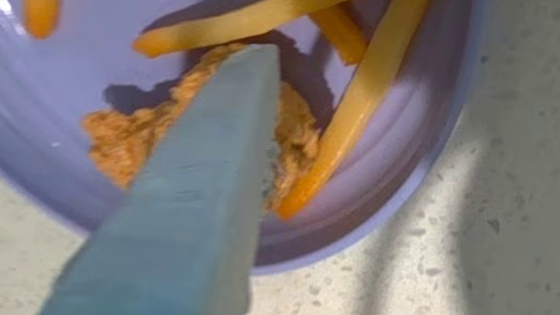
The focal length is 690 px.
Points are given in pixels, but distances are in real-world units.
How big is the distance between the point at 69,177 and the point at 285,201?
3.17 inches

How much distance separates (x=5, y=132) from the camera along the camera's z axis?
0.239 metres

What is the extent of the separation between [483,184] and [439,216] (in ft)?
0.054

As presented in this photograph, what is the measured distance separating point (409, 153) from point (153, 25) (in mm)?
86

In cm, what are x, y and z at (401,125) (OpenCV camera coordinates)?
(3.1, -0.8, 17.6)

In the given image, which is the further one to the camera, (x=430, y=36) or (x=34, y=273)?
(x=34, y=273)

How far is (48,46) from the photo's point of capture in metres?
0.228

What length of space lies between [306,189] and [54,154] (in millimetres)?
93

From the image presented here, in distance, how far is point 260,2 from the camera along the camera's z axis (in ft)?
0.590

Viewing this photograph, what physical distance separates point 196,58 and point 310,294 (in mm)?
81

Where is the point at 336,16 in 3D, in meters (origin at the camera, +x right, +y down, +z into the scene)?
(0.014, -0.036, 0.173)

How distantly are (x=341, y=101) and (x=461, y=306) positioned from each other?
0.072m

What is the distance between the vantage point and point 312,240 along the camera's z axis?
0.194 metres

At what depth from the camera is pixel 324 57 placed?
18.4 cm

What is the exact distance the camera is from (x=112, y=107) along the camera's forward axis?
8.92 inches

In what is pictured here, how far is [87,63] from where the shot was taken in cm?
22.5

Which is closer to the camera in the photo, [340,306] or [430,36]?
[430,36]

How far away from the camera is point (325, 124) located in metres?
0.190

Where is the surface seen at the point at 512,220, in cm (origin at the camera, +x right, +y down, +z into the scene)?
(6.3, 1.7, 18.2)

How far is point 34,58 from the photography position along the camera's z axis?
0.234 m
